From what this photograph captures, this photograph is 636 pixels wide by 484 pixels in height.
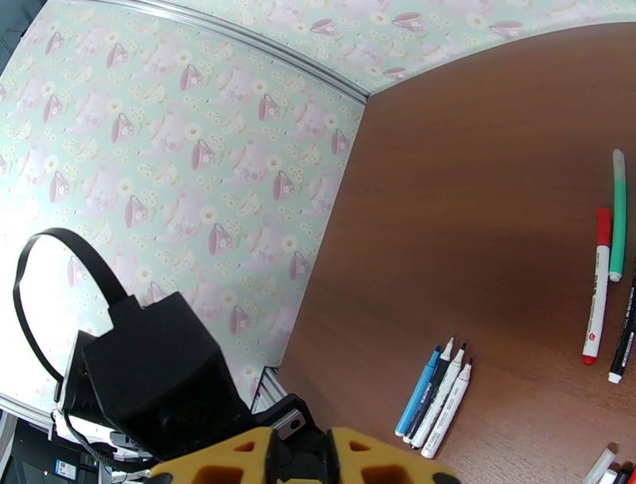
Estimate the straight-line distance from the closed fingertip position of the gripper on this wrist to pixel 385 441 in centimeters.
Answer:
37.2

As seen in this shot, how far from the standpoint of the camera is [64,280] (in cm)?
57.0

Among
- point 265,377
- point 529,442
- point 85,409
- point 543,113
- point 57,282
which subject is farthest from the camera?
point 265,377

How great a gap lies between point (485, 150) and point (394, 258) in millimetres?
216

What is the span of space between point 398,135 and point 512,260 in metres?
0.362

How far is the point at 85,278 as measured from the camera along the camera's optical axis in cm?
59.1

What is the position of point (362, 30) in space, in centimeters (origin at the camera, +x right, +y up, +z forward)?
(10.6, 47.1, 53.2)

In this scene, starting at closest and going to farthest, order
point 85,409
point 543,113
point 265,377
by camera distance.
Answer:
point 85,409 → point 543,113 → point 265,377

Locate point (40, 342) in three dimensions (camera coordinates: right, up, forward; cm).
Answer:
(-61.4, -17.2, 55.3)

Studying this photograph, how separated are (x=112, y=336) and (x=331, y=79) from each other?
800 mm

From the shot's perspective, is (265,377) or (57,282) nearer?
(57,282)

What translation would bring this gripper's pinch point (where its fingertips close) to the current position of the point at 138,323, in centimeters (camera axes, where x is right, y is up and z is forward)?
(-5.7, 3.1, 0.6)

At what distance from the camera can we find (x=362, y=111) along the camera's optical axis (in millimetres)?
793

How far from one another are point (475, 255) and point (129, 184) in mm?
640

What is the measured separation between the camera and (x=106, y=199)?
58.9cm

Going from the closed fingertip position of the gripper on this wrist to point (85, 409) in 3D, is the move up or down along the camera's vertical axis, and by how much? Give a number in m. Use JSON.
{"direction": "down", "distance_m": 0.033}

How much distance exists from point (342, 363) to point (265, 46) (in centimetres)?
69.5

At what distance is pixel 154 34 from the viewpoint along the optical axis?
1.821 feet

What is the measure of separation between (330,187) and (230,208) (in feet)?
0.797

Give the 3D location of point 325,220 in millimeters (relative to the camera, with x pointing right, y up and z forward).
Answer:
(37, 110, 796)

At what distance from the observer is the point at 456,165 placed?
433mm

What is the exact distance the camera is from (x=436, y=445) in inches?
12.41

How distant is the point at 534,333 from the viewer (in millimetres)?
271

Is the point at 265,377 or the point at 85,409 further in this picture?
the point at 265,377

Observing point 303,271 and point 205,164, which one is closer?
point 205,164

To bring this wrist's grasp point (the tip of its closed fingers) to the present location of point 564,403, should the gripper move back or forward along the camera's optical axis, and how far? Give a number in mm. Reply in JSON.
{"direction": "forward", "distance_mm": 125}

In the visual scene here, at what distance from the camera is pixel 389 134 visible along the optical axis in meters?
0.612
